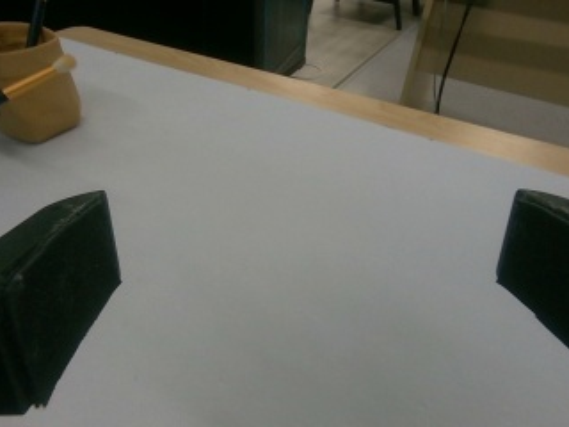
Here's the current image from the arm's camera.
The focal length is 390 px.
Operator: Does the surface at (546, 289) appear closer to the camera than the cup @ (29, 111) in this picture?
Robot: Yes
